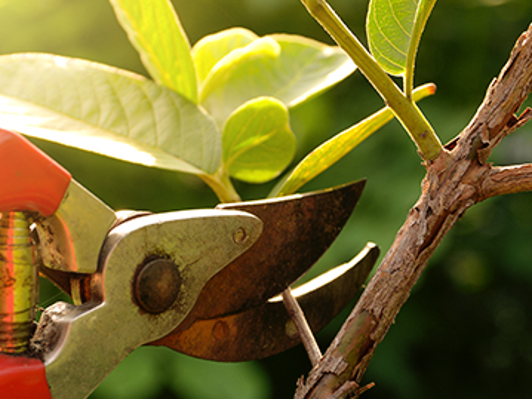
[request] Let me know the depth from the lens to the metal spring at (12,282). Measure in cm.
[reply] About 19.4 cm.
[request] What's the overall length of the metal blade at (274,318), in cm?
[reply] About 6.2 cm.
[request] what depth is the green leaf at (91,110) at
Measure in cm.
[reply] 21.2 cm or so.
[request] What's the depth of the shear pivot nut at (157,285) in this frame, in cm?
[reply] Maybe 20.4 cm.
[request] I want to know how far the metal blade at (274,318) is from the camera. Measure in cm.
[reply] It's 23.1 cm away.
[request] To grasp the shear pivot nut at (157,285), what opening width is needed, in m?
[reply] Approximately 0.013 m.
